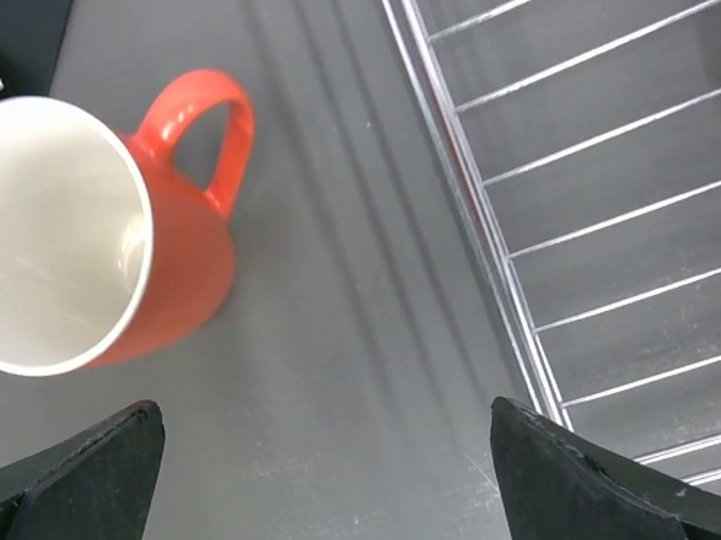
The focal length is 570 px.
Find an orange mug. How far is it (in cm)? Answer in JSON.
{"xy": [70, 253], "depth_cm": 23.7}
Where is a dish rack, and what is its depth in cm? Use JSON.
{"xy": [601, 122], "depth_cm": 22.8}
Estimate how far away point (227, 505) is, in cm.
27.1
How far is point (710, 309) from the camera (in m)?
0.224
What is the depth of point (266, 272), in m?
0.260
